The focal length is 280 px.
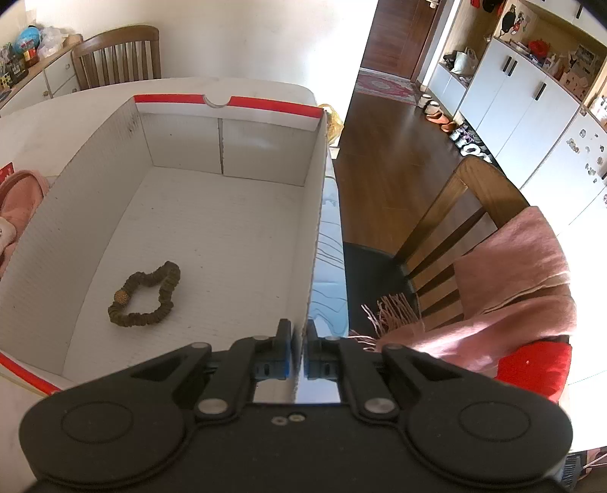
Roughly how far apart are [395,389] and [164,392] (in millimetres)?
61

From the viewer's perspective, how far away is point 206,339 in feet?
0.73

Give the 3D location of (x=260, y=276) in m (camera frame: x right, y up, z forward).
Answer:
(-0.034, -0.015, 0.259)

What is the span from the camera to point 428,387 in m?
0.06

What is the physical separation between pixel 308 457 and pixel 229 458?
1.5cm

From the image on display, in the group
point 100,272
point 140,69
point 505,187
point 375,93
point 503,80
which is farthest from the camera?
point 375,93

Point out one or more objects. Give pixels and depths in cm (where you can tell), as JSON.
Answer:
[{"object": "pink scarf", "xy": [512, 273], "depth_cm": 34.8}, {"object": "brown beaded bracelet", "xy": [146, 296]}]

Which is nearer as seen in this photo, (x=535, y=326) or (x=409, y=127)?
(x=535, y=326)

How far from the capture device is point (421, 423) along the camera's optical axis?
0.05 metres

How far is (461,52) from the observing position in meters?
1.81

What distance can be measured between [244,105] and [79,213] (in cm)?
18.1

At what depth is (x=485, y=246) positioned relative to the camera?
408 mm

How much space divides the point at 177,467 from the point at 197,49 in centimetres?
133.1

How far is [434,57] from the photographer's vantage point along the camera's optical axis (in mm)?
2007

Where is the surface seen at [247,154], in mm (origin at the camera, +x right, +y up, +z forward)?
(-54, 113, 283)

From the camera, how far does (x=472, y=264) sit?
44.0 cm

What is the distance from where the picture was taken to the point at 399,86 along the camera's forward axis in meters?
2.31

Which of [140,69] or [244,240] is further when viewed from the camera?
[140,69]
